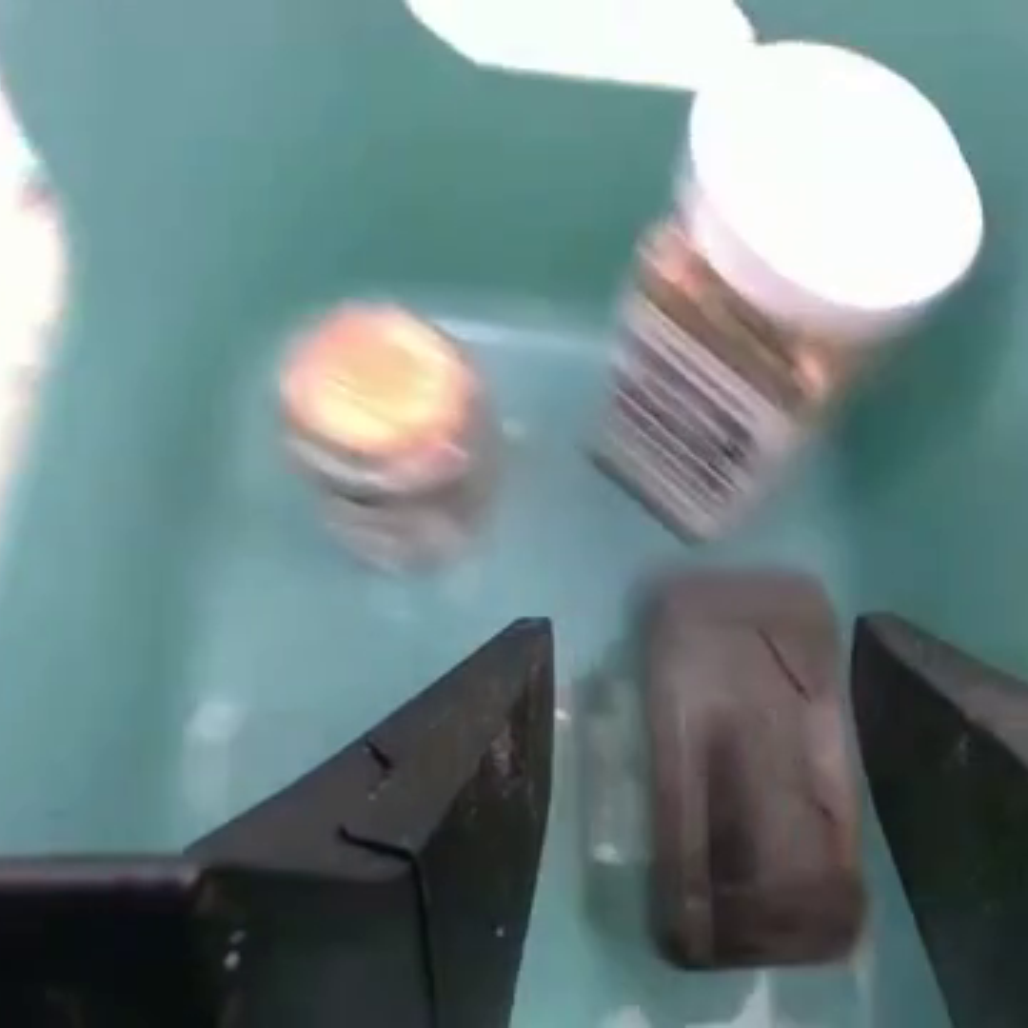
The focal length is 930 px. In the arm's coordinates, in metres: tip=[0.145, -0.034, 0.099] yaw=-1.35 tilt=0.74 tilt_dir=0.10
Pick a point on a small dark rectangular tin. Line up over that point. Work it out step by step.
Small dark rectangular tin: pixel (741, 755)
Spot straight below the gripper: (646, 744)
Error right in the picture ≈ 0.018 m
Error up in the picture ≈ -0.002 m
Picture right, in the arm's axes = (cos(yaw), sin(yaw)) = (cos(-1.35), sin(-1.35)) = (0.219, -0.976)
Picture up, in the arm's axes = (-sin(yaw), cos(yaw)) = (0.976, 0.219)
Move = error right × picture right + error up × picture up = 0.018 × (0.219, -0.976) + (-0.002) × (0.976, 0.219) = (0.002, -0.018) m
Goal = tip + move = (0.145, -0.034) + (0.002, -0.018) = (0.147, -0.052) m
Distance to move = √(0.002² + (-0.018)²) = 0.018 m
Lined up before the move (within 0.02 m)? 0.018 < 0.02, so yes
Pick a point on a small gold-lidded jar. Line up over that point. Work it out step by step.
Small gold-lidded jar: pixel (386, 404)
Spot straight below the gripper: (646, 744)
Error right in the picture ≈ -0.050 m
Error up in the picture ≈ 0.056 m
Picture right, in the arm's axes = (cos(yaw), sin(yaw)) = (cos(-1.35), sin(-1.35)) = (0.219, -0.976)
Picture up, in the arm's axes = (-sin(yaw), cos(yaw)) = (0.976, 0.219)
Move = error right × picture right + error up × picture up = -0.050 × (0.219, -0.976) + 0.056 × (0.976, 0.219) = (0.044, 0.061) m
Goal = tip + move = (0.145, -0.034) + (0.044, 0.061) = (0.189, 0.027) m
Distance to move = √(0.044² + 0.061²) = 0.075 m
Lined up before the move (within 0.02 m)? 0.075 ≥ 0.02, so no
